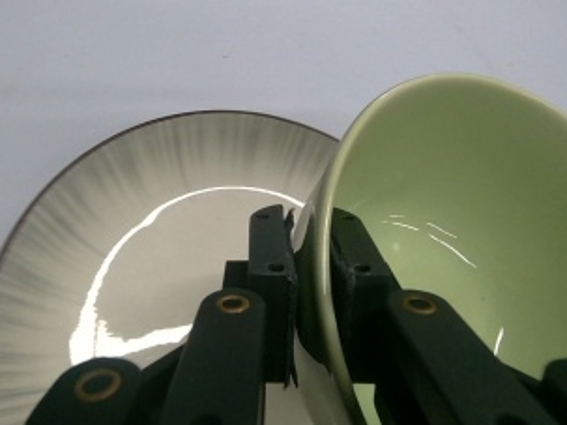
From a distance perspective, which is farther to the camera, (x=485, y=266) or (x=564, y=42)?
(x=564, y=42)

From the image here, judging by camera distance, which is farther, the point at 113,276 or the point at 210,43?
the point at 210,43

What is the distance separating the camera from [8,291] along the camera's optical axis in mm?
120

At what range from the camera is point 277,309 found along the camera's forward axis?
3.00 inches

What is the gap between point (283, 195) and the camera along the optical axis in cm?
19.7

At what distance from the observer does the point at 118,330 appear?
0.14 m

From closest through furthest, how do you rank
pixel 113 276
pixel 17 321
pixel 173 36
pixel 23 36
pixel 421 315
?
pixel 421 315
pixel 17 321
pixel 113 276
pixel 23 36
pixel 173 36

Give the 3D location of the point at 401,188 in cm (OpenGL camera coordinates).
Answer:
(4.2, 0.9, -14.9)

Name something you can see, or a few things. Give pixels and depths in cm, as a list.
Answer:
- green bowl (481, 236): 16.0 cm
- plate (135, 246): 16.1 cm

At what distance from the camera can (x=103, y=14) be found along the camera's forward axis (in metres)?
0.22

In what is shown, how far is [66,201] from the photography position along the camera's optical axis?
141 millimetres

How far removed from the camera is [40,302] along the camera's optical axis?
130 millimetres

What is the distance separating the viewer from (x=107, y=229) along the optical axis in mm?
155

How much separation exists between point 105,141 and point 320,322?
0.12 meters

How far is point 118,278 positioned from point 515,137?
14.3 centimetres

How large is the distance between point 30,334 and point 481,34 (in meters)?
0.40

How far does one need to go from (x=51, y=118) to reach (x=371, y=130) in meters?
0.15

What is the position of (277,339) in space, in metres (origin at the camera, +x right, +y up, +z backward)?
(-0.001, -0.024, -0.077)
